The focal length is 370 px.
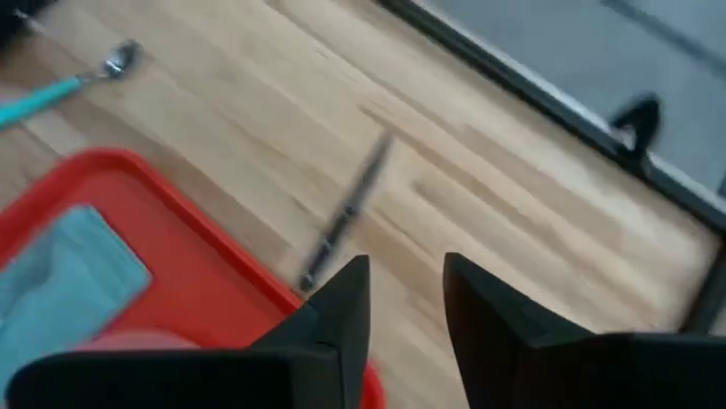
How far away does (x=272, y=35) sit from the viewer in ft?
1.590

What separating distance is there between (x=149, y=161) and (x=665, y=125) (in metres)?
1.751

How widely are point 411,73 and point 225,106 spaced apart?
0.239 m

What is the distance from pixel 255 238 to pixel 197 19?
12.21 inches

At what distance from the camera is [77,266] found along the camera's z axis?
15.35 inches

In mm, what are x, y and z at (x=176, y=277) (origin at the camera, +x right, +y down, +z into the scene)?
(-210, 78, 397)

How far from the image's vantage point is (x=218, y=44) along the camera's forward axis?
478 millimetres

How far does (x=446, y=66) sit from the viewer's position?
48.1 cm

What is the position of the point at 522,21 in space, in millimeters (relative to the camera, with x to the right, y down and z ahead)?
(638, -771, 1525)

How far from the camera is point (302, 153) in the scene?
0.443 m

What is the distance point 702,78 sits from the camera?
1493 mm

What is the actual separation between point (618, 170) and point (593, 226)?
82 millimetres

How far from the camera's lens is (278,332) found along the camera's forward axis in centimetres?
6.3

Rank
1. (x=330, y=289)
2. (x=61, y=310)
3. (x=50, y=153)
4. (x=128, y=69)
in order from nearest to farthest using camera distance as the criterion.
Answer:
(x=330, y=289) < (x=61, y=310) < (x=50, y=153) < (x=128, y=69)

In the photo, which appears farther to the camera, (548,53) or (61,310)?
(548,53)

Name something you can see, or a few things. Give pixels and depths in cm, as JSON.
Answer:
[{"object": "wood table", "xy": [499, 205], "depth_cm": 43.5}, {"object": "red tray", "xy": [210, 256], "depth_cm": 40.4}]

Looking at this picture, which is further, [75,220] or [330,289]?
[75,220]

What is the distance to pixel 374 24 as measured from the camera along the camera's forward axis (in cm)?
49.4
